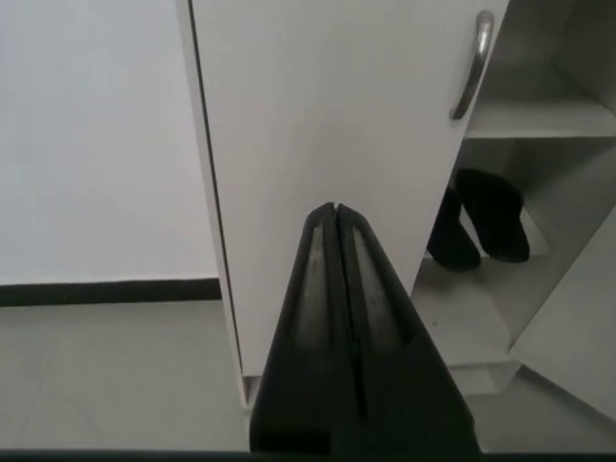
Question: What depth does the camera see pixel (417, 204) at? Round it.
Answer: 46 centimetres.

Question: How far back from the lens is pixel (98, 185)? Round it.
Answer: 74 centimetres.

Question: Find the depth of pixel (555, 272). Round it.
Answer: 66 centimetres.

